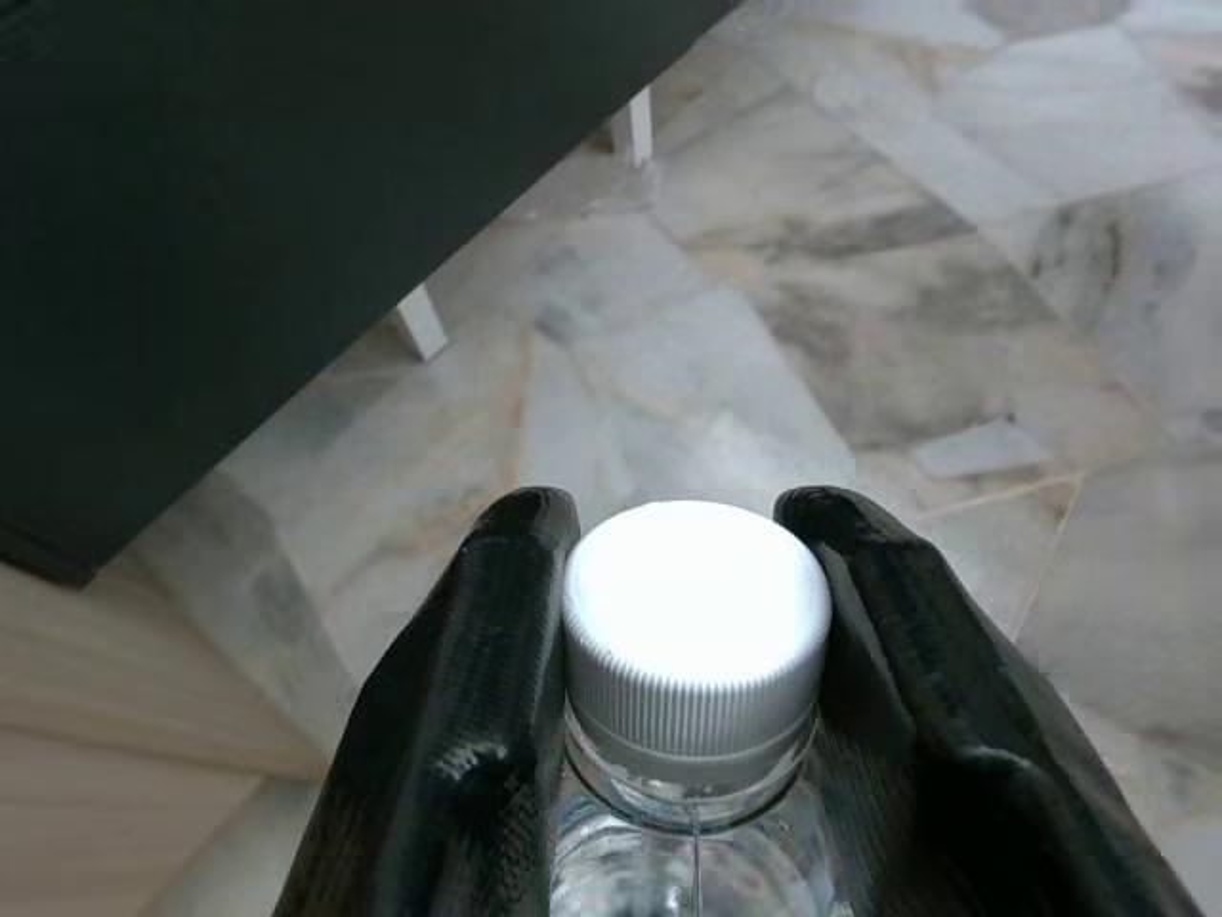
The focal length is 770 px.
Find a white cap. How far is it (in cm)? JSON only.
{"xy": [697, 606], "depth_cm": 7.4}
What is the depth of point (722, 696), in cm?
6.7
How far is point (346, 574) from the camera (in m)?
0.82
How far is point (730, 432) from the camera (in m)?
0.87
